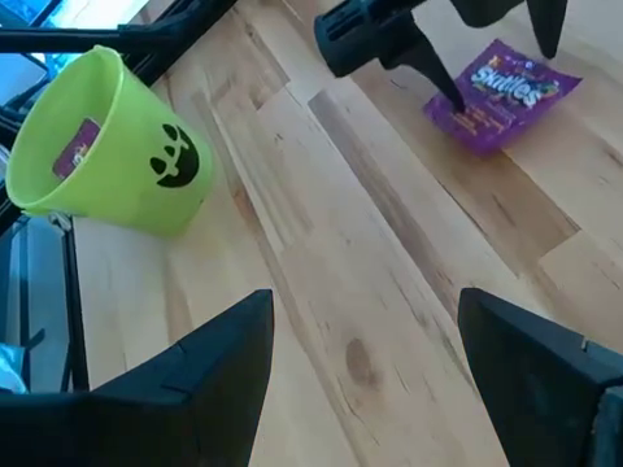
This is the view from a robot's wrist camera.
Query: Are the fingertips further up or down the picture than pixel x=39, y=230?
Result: down
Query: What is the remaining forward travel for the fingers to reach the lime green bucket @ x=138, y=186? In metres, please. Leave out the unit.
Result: 0.238
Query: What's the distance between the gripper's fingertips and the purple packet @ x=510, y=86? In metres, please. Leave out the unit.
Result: 0.228
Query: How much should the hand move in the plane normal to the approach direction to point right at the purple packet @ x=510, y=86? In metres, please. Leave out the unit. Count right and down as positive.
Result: [0.104, -0.051]
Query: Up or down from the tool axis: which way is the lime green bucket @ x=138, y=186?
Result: down
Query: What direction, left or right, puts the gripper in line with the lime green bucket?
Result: left
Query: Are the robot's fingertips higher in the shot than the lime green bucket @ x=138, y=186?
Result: no
